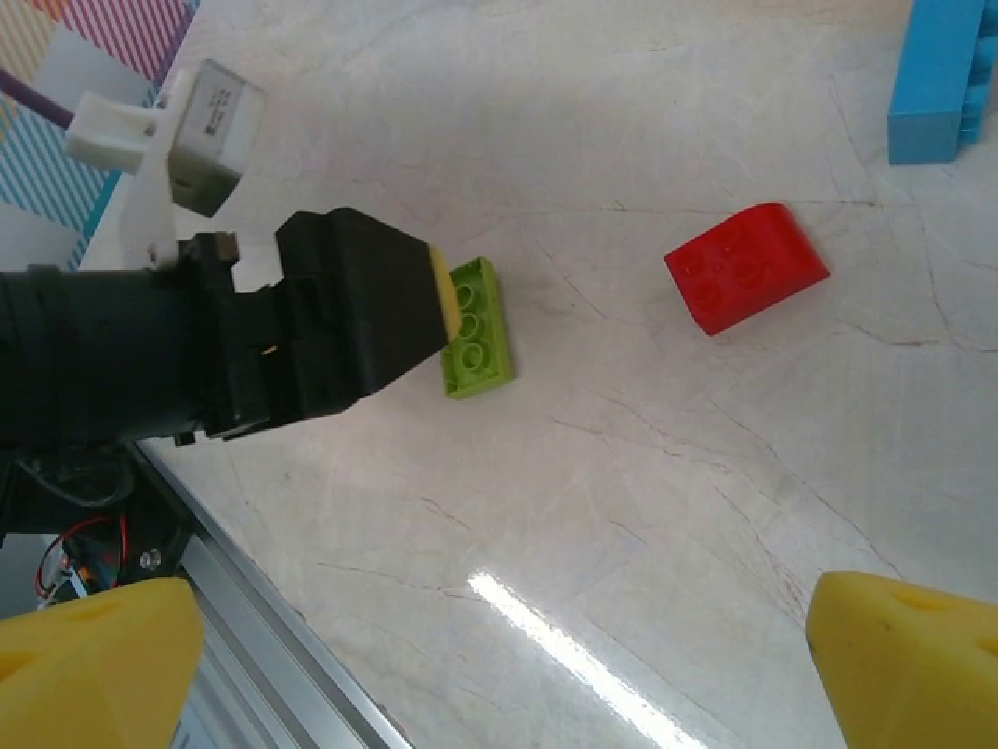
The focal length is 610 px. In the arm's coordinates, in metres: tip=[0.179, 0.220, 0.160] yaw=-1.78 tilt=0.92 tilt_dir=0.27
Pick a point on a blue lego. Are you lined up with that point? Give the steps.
Blue lego: at (951, 42)
Where the gripper would land, going straight down: (722, 590)
Offset right in the image ≈ 0.096 m
Offset up in the image ≈ 0.159 m
Image right, in the arm's axes = (cos(yaw), sin(yaw)) = (cos(-1.78), sin(-1.78)) = (-0.208, -0.978)
Image up, in the arm's axes = (-sin(yaw), cos(yaw)) = (0.978, -0.208)
Move = offset right * image right + offset up * image up = 0.096 * (-0.208, -0.978) + 0.159 * (0.978, -0.208) = (0.136, -0.127) m
Target = tip + move = (0.179, 0.220) + (0.136, -0.127) = (0.315, 0.093) m
Length of the move = sqrt(0.136^2 + (-0.127)^2) = 0.186 m
Lined up (within 0.02 m)? 0.186 >= 0.02, so no
